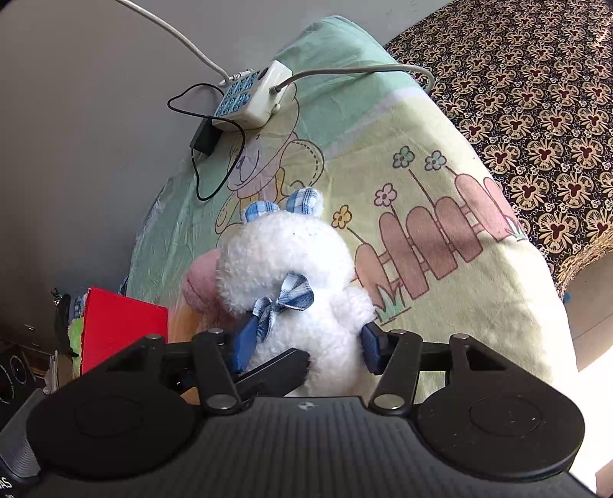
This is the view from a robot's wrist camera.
Input: Farther one, the white plush rabbit at pixel (x=291, y=261) or the red box at pixel (x=123, y=326)?
Output: The red box is the more distant one.
Input: Farther one, the bench at pixel (x=441, y=161) or the spot at (x=159, y=266)?
Output: The spot at (x=159, y=266) is the more distant one.
Input: Farther one, the spot at (x=256, y=154) or the spot at (x=99, y=210)?
Output: The spot at (x=99, y=210) is the more distant one.
Input: Farther one, the spot at (x=144, y=230) or the spot at (x=519, y=265)?
Output: The spot at (x=144, y=230) is the more distant one.
